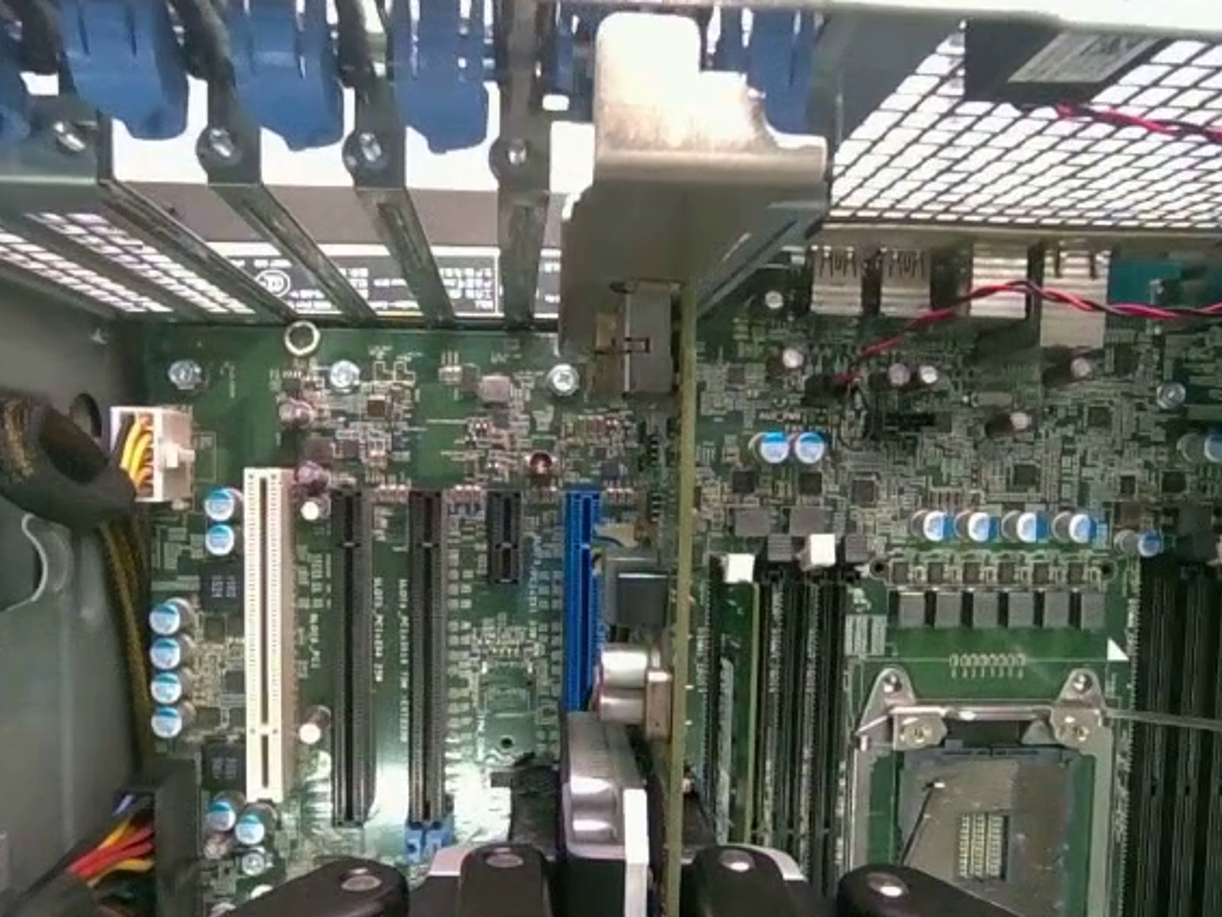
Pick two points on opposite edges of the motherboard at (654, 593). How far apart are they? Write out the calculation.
True size: about 27.5 cm
Opposite edges: (154, 574), (1141, 612)
Size in the image = sqrt((1141 - 154)^2 + (612 - 574)^2) = 988 px
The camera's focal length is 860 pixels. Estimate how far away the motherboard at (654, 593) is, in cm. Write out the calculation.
Distance = focal length * true size / size in the image = 860 * 27.5 / 988 = 23.9 cm
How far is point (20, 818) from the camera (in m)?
0.182
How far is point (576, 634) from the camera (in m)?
0.224
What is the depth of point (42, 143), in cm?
11.6
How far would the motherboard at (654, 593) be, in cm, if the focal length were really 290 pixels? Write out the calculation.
Distance = focal length * true size / size in the image = 290 * 27.5 / 988 = 8.1 cm
